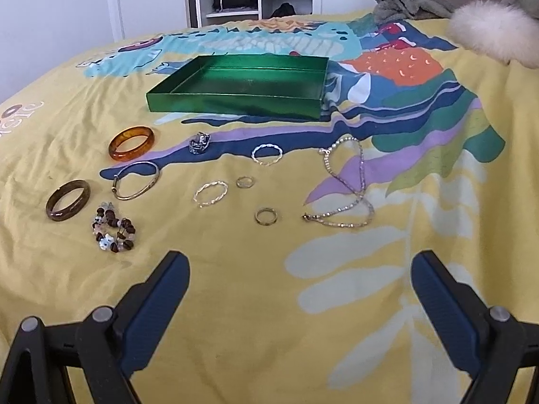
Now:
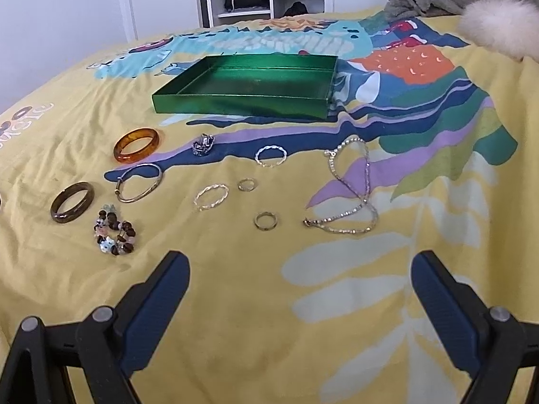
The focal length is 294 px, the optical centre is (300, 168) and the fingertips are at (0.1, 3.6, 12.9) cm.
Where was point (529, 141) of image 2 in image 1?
[516, 140]
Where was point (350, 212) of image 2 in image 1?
[347, 207]
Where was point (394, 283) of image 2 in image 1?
[393, 273]
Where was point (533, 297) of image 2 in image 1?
[525, 286]
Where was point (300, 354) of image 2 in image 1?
[308, 343]
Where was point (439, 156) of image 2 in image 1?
[430, 155]
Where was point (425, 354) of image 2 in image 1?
[426, 339]
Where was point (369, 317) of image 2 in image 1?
[371, 306]
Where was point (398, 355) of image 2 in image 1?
[400, 339]
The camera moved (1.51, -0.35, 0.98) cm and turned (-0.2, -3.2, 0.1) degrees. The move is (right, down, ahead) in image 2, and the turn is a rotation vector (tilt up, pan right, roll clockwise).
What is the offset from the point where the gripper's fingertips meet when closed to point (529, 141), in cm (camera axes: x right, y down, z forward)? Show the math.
In image 1: (516, 140)
Lens distortion: too large to triangulate
Estimated depth ~ 21.7 cm
Right of the camera ~ 22.0 cm
Down from the camera ~ -2.6 cm
Offset = (right, down, depth) - fingertips = (22.0, -2.6, 21.7) - (0.1, 3.6, 12.9) = (21.9, -6.2, 8.8) cm
Would the fingertips close on that exact spot? no
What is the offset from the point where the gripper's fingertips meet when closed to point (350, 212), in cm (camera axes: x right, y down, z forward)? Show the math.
In image 1: (347, 207)
Lens distortion: small
With the camera's turn undone = (347, 207) rotated by (0.2, 3.2, -0.1) degrees = (364, 206)
Parallax in x = 364 - 350 = 14 px
Pixels from centre = 364 - 300 = 64 px
Depth = (focal length * move right - pixels from centre * move ahead) / parallax = (294 * 1.51 - 64 * 0.98) / 14 = (443.94 - 62.72) / 14 = 381.22 / 14 = 27.2 cm
Right of the camera = (x - centre x) * depth / focal length = (350 - 300) * 27.2 / 294 = 4.6 cm
Down from the camera = (y - centre y) * depth / focal length = (212 - 168) * 27.2 / 294 = 4.1 cm
Offset = (right, down, depth) - fingertips = (4.6, 4.1, 27.2) - (0.1, 3.6, 12.9) = (4.5, 0.5, 14.3) cm
Would the fingertips close on that exact spot? no
